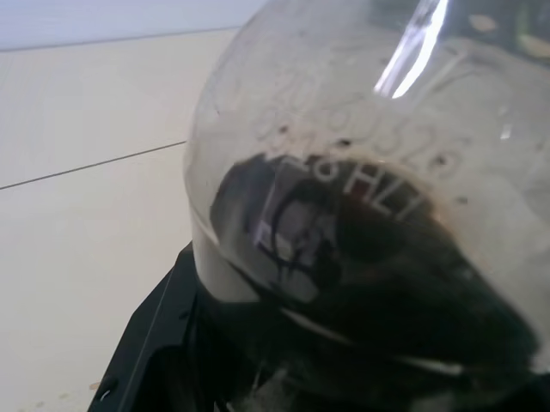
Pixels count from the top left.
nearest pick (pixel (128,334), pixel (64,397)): pixel (128,334)
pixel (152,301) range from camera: 7.1 cm
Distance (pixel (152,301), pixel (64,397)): 9.9 cm
